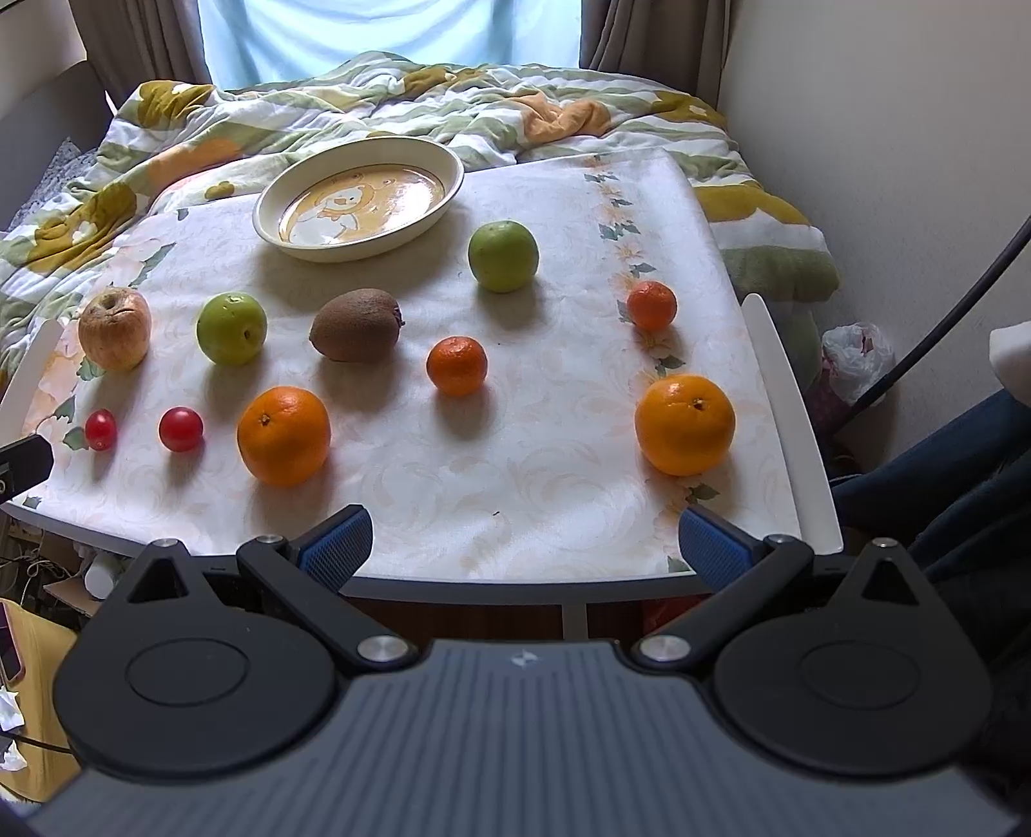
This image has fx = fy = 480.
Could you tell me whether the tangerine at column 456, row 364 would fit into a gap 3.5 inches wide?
Yes

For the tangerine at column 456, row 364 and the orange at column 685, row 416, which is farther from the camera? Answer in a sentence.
The tangerine is the more distant one.

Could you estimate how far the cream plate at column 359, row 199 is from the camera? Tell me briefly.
Estimated at 16.4 inches.

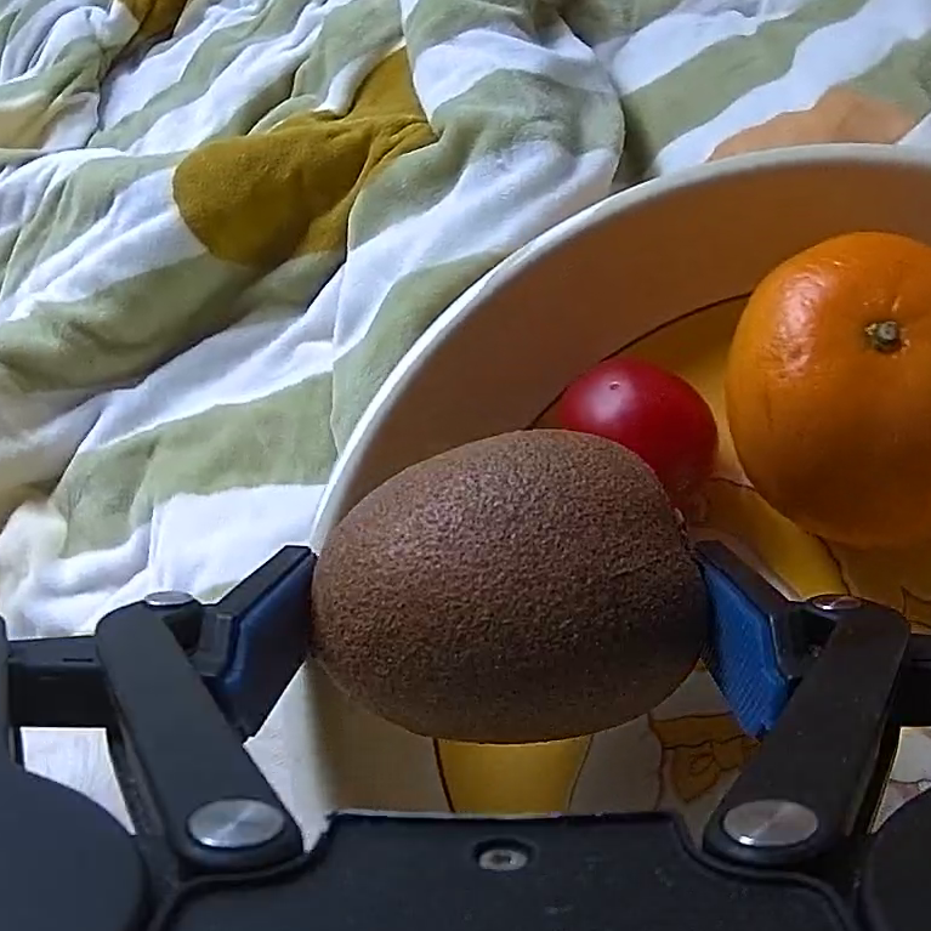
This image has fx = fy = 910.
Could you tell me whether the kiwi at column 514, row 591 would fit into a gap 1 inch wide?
No

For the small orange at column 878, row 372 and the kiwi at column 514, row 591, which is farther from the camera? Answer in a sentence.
The small orange is the more distant one.

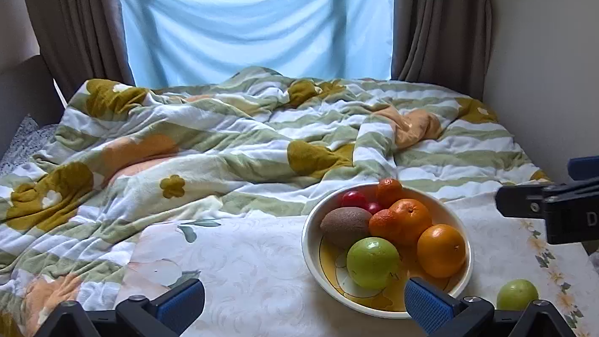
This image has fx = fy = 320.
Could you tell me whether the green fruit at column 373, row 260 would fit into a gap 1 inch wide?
No

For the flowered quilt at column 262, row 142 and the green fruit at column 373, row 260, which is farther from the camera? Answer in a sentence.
The flowered quilt is the more distant one.

